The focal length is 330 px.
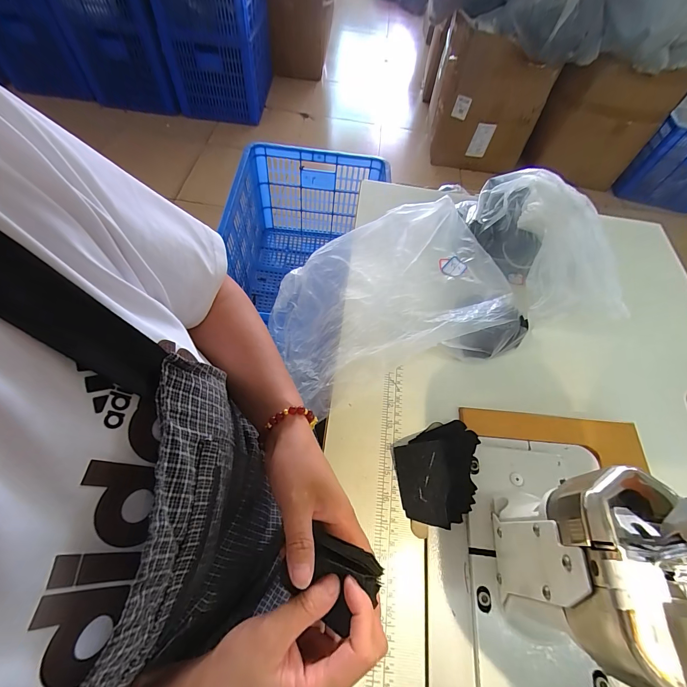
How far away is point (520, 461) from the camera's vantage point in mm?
348

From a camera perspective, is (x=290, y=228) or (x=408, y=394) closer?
(x=408, y=394)

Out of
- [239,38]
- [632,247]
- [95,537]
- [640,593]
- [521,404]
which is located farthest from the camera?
[239,38]

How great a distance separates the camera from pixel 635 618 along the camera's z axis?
15.1cm

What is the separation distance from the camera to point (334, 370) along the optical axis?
1.271 feet

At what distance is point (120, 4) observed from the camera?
5.191 ft

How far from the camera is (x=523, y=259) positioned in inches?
17.92

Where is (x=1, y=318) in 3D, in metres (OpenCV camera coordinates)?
(-0.165, -0.012, 0.159)

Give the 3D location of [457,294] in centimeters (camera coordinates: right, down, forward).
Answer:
(13.4, -5.8, 38.9)

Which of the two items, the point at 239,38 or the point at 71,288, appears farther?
the point at 239,38

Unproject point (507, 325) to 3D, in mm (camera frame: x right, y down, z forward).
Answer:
(182, -20, 367)

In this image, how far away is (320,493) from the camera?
0.264m

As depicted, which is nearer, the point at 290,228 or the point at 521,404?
the point at 521,404

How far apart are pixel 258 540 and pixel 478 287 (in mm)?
417

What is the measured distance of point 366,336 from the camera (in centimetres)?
38.0

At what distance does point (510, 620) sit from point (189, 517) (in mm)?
278

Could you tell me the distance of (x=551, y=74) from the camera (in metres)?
1.584

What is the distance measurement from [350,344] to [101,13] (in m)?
2.393

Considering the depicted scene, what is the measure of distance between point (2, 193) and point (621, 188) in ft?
9.347

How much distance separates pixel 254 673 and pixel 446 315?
0.334 metres

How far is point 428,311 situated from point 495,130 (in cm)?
199.8

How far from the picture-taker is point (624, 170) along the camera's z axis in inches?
78.00

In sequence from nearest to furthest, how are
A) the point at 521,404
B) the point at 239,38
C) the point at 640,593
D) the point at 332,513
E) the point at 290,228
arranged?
the point at 640,593, the point at 332,513, the point at 521,404, the point at 290,228, the point at 239,38
